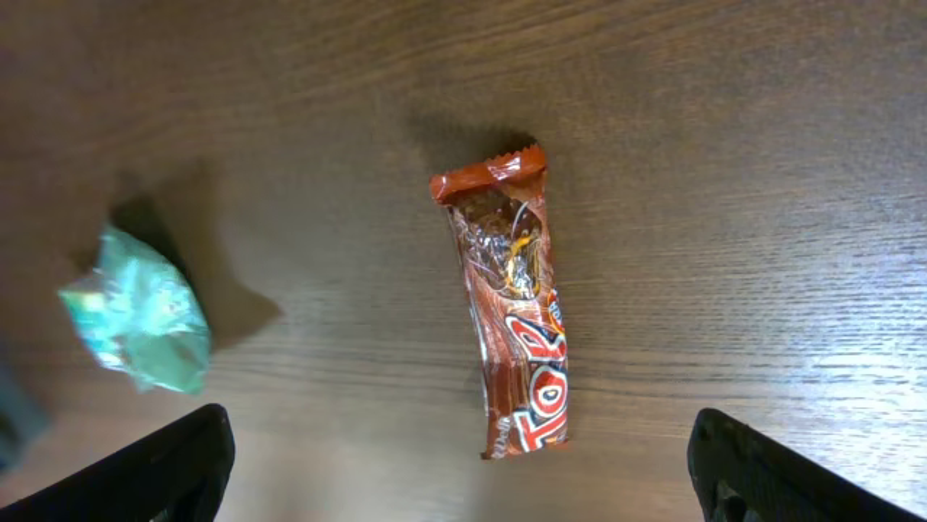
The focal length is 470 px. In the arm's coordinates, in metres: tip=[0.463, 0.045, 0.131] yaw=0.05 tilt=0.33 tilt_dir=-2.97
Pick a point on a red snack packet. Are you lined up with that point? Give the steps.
Red snack packet: at (490, 193)
Where the gripper would land: (559, 204)
Error right in the image ~ -0.027 m
Error up in the image ~ 0.010 m
Image right, in the arm's axes = (cos(yaw), sin(yaw)) = (cos(0.05), sin(0.05)) = (0.999, 0.050)
Image up, in the arm's axes = (-sin(yaw), cos(yaw)) = (-0.050, 0.999)
Move = error right * image right + error up * image up = -0.027 * (0.999, 0.050) + 0.010 * (-0.050, 0.999) = (-0.027, 0.009) m
Target = tip + move = (0.463, 0.045) + (-0.027, 0.009) = (0.436, 0.054) m
Length of the move = sqrt((-0.027)**2 + 0.009**2) = 0.028 m
Lined up (within 0.02 m)? 0.028 >= 0.02, so no
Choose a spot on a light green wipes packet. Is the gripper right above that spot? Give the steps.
Light green wipes packet: at (139, 321)
Where the gripper would land: (559, 204)
Error right in the image ~ -0.248 m
Error up in the image ~ -0.092 m
Image right, in the arm's axes = (cos(yaw), sin(yaw)) = (cos(0.05), sin(0.05)) = (0.999, 0.050)
Image up, in the arm's axes = (-sin(yaw), cos(yaw)) = (-0.050, 0.999)
Move = error right * image right + error up * image up = -0.248 * (0.999, 0.050) + (-0.092) * (-0.050, 0.999) = (-0.243, -0.104) m
Target = tip + move = (0.463, 0.045) + (-0.243, -0.104) = (0.220, -0.059) m
Length of the move = sqrt((-0.243)**2 + (-0.104)**2) = 0.264 m
Lined up (within 0.02 m)? 0.264 >= 0.02, so no
